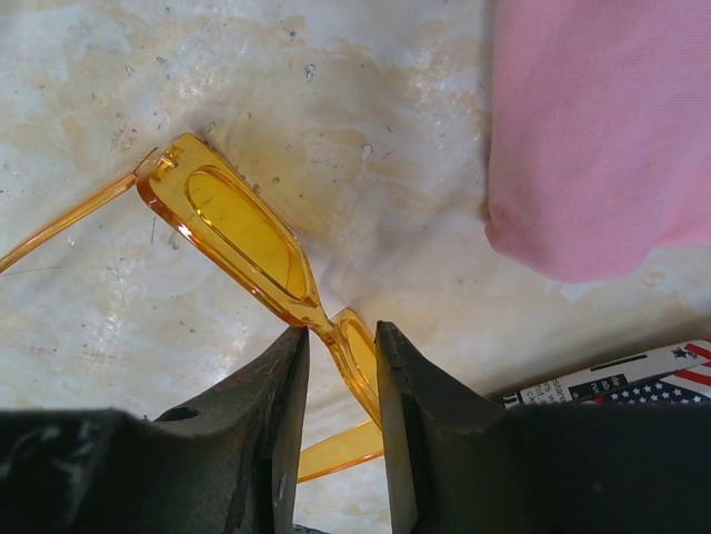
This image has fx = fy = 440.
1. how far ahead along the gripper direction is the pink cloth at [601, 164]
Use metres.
0.015 metres
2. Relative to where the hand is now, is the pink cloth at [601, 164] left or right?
Right
